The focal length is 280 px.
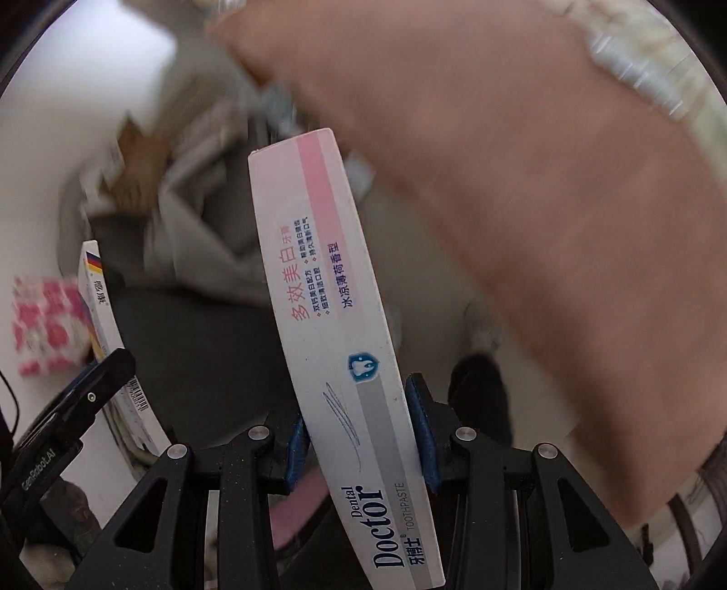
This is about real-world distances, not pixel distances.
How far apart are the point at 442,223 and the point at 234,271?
0.573 meters

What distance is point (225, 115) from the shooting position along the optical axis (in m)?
0.454

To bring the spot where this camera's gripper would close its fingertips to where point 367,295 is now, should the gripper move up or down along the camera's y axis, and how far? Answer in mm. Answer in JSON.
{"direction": "up", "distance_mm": 40}

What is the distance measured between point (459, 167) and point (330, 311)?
128 mm

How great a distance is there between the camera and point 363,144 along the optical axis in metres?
0.169

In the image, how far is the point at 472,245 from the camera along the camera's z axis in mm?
159

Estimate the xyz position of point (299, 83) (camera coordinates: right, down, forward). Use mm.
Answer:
(-54, -197, 183)

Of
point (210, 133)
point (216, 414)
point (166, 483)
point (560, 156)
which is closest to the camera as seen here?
point (166, 483)

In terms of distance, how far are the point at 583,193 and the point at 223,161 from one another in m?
0.698

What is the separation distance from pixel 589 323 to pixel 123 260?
799 mm

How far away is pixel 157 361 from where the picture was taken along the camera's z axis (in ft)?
1.528

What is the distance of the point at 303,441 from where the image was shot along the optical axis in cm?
8.9

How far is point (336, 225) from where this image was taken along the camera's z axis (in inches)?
3.36

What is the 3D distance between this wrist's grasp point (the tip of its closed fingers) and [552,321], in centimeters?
12.2

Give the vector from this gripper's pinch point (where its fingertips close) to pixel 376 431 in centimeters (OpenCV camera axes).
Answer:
(0.4, 0.4, -4.4)

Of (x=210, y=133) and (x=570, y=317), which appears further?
(x=210, y=133)

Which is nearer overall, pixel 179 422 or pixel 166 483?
pixel 166 483

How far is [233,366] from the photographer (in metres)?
0.666

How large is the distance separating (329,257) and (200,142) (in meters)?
0.613

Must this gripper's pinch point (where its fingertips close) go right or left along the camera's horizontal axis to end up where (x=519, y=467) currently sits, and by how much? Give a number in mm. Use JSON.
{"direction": "right", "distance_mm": 47}

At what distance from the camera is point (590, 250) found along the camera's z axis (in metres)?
0.125

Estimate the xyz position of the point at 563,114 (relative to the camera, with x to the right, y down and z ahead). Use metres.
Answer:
(0.140, -0.134, 0.120)

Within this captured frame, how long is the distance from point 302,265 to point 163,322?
0.600m

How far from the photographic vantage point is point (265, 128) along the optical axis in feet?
1.788

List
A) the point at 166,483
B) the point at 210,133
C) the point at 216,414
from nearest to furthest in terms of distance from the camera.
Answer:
the point at 166,483 → the point at 210,133 → the point at 216,414

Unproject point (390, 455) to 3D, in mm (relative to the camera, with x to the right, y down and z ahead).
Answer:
(10, 50, 85)

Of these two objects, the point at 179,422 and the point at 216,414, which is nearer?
the point at 179,422
